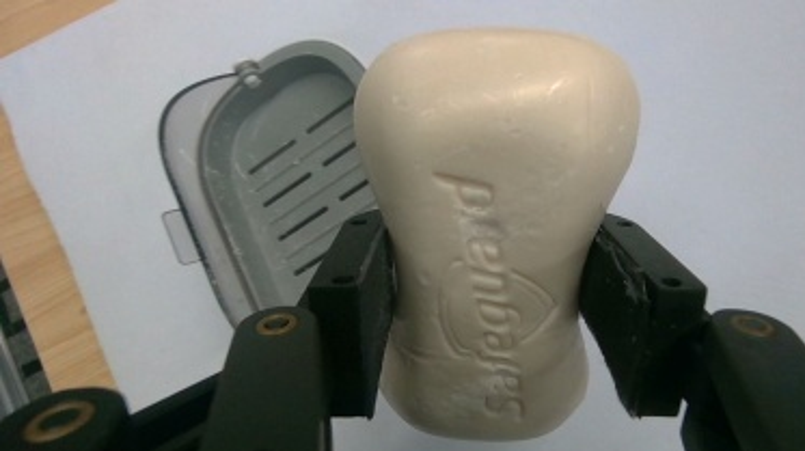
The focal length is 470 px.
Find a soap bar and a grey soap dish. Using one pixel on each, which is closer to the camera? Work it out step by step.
Soap bar: pixel (497, 108), depth ~ 7.9 cm
Grey soap dish: pixel (255, 132), depth ~ 19.5 cm
Depths: 7.9 < 19.5
Answer: soap bar
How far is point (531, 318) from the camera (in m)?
0.095
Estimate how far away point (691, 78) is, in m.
0.231
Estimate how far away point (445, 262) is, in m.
0.091
